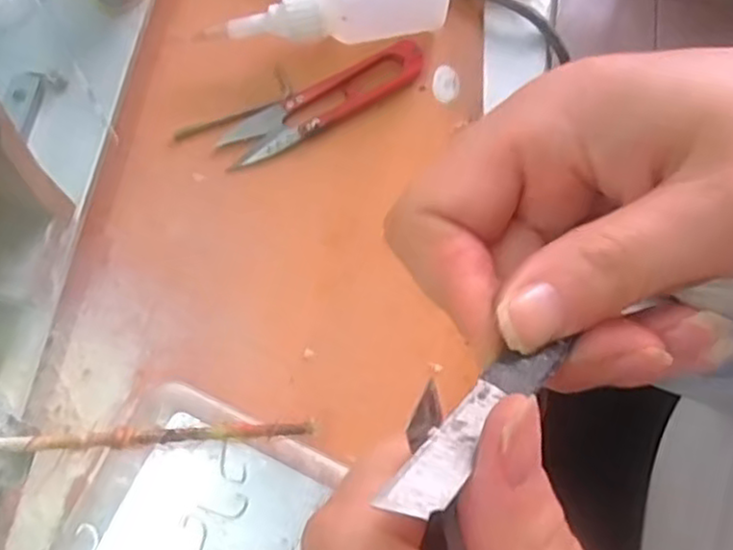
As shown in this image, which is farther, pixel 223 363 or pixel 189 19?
pixel 189 19

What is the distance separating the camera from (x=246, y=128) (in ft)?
1.050

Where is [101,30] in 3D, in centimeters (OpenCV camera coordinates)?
(-11.8, -10.9, 31.1)

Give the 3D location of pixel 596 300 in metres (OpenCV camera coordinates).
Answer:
(0.047, 0.005, 0.145)

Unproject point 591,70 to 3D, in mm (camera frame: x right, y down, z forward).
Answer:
(50, -45, 155)

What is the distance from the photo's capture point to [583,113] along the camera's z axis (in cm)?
15.2

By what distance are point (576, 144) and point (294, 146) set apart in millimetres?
185

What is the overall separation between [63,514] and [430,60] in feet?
0.831

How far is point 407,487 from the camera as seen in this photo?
107 mm

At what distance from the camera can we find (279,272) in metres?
0.302

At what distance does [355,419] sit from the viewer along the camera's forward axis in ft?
0.921

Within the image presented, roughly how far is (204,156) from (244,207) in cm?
3.1

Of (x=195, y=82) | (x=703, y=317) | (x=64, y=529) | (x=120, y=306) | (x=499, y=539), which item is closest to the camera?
(x=499, y=539)

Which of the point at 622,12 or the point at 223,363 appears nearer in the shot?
the point at 223,363

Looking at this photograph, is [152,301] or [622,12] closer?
[152,301]

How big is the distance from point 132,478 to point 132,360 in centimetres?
4.7

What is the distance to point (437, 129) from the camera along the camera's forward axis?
1.070ft

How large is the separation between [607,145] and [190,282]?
19.5 cm

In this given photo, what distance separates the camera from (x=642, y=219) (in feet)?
0.480

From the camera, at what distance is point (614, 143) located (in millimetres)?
154

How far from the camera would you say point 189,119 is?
1.053 feet

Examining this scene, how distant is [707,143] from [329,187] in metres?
0.187

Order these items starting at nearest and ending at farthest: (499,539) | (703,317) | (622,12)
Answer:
(499,539) → (703,317) → (622,12)
